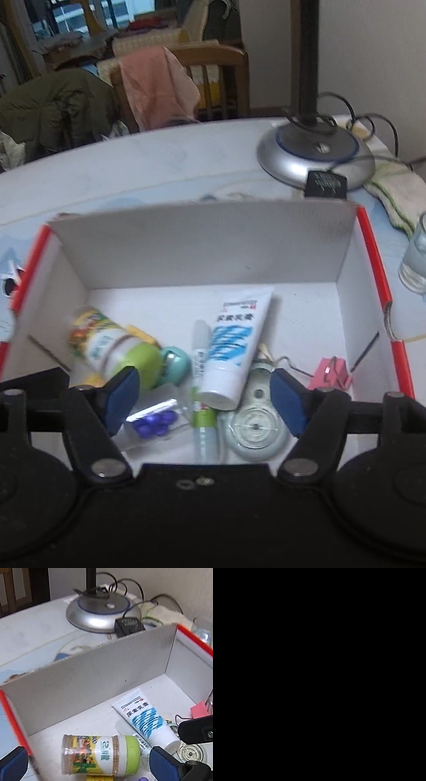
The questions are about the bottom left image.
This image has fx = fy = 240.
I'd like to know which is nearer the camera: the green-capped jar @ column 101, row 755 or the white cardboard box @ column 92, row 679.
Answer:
The green-capped jar.
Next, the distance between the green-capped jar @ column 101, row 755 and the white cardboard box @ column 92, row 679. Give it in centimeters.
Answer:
12.5 centimeters.
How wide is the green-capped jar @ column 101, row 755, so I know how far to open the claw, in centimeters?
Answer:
4.3 centimeters.
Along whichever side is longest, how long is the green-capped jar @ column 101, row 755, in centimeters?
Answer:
8.3 centimeters.
